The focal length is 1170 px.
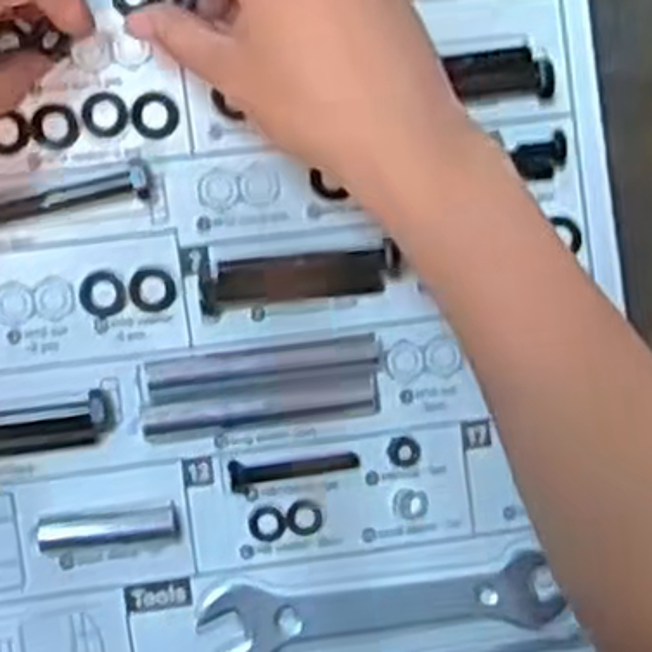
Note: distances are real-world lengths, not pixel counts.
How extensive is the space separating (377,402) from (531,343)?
98mm

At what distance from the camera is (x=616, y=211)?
512 mm

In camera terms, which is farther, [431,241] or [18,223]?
[18,223]

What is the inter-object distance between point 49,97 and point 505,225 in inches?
7.91

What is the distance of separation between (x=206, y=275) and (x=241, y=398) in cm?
5.3

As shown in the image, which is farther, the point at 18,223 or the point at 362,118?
the point at 18,223

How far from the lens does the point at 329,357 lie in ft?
1.611

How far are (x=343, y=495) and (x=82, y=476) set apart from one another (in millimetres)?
109

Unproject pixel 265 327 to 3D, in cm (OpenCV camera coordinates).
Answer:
(-2.5, 0.1, 49.2)

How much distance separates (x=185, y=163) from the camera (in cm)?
49.0

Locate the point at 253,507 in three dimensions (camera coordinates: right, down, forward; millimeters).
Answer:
(-30, 76, 485)

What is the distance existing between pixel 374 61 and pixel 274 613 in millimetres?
225

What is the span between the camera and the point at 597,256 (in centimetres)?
50.8

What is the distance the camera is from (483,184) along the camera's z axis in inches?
16.10

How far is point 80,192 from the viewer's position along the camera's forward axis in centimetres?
48.5

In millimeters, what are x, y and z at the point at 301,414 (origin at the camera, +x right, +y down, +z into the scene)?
(-10, 37, 490)

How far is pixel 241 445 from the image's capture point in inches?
19.14

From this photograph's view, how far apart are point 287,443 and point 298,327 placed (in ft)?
0.160

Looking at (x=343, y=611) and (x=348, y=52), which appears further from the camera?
(x=343, y=611)

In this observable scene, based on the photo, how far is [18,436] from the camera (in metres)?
0.475

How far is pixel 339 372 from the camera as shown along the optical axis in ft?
1.610
